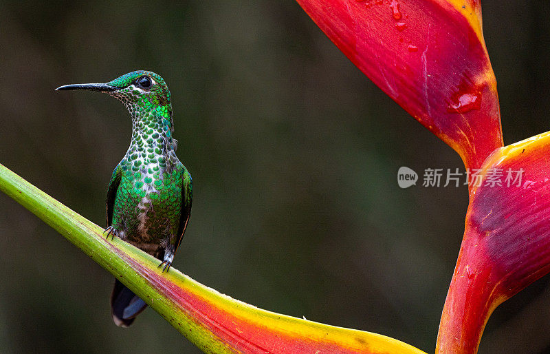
Operator: open gripper how much for the hummingbird at 144,182? (Unit: inches) Format: JSON
Robot: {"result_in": 1.3}
